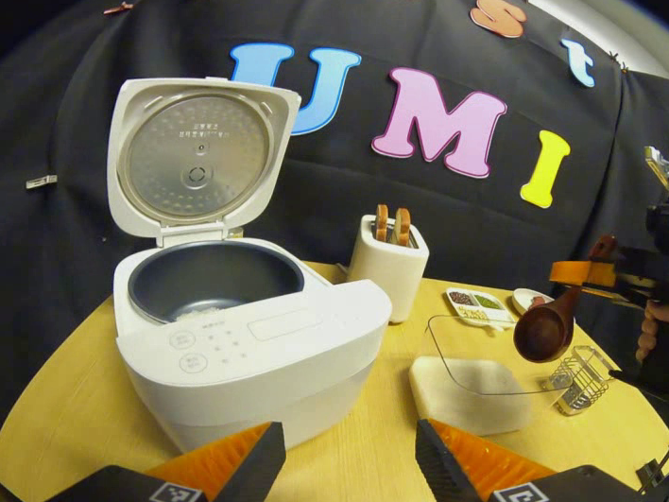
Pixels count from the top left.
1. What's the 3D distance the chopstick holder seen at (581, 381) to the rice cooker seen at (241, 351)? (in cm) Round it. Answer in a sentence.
The distance separating the chopstick holder seen at (581, 381) and the rice cooker seen at (241, 351) is roughly 54 centimeters.
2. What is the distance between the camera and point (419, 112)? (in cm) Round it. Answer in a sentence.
Along the camera's viewing axis, point (419, 112) is 69 centimeters out.
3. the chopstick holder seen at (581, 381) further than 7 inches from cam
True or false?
True.
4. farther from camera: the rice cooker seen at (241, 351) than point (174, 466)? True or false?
True.
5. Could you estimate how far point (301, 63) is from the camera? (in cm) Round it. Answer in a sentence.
Seen from the camera, point (301, 63) lies at a depth of 62 centimeters.
